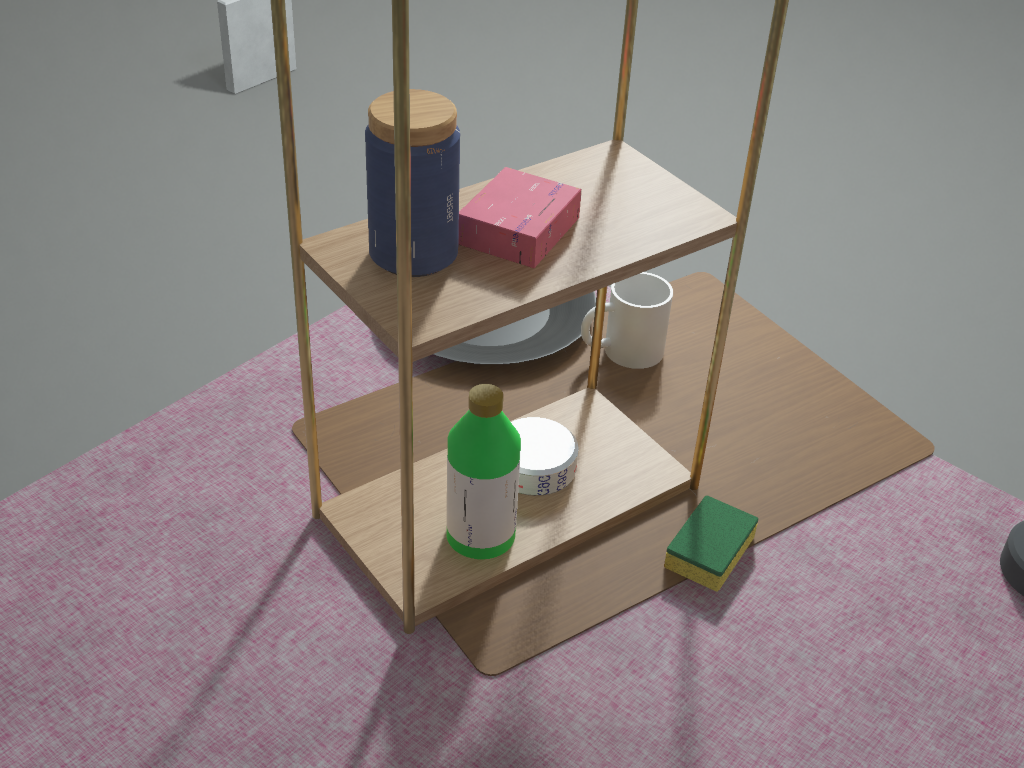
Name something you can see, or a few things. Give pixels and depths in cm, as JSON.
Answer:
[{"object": "mug", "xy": [635, 324], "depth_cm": 140.2}, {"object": "box", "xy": [519, 217], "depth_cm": 103.1}]

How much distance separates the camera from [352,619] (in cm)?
114.9

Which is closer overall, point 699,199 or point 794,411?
point 699,199

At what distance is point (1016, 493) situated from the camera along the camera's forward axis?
226.2 centimetres

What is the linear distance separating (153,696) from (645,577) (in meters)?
0.450

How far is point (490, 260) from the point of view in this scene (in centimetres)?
103.4

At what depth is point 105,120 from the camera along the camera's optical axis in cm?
316.1

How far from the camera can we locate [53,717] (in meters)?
1.056

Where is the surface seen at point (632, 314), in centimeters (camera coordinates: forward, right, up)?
(139.5, 13.1, 7.6)

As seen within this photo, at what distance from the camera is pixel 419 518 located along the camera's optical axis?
48.28 inches

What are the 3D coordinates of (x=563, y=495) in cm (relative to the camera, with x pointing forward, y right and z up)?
(125.9, 5.1, -10.9)

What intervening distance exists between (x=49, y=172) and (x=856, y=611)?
2361 mm

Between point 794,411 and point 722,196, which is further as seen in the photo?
point 722,196

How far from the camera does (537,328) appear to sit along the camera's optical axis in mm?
1484

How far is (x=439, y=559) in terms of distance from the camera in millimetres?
1187

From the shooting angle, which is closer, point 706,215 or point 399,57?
point 399,57

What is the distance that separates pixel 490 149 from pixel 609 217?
2087 mm

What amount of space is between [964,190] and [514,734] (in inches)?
94.63
